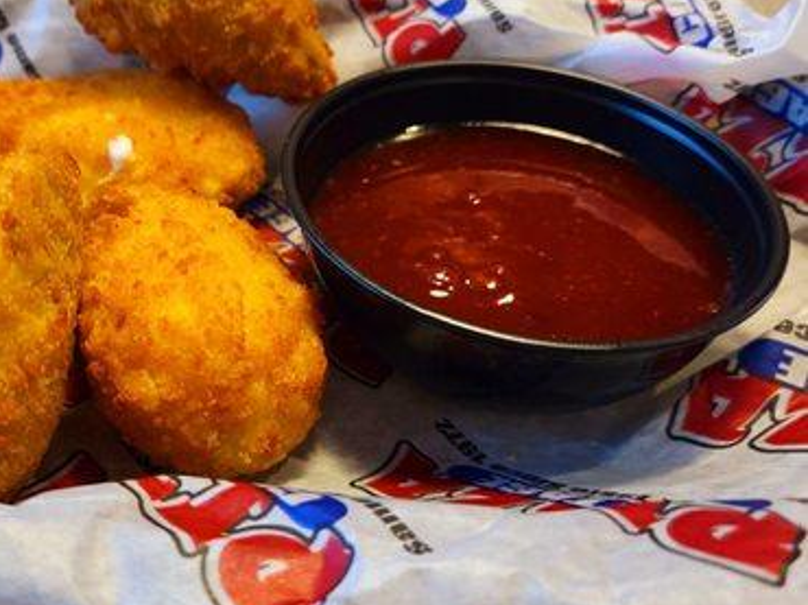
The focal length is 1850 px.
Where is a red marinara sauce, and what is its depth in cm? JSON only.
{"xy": [525, 234], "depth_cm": 26.6}
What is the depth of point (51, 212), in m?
0.243
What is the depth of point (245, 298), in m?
0.257
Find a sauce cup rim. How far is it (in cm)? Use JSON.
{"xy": [516, 339], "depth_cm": 24.5}
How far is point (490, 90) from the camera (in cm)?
29.3
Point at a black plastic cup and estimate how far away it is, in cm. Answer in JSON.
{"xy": [566, 114], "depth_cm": 29.2}
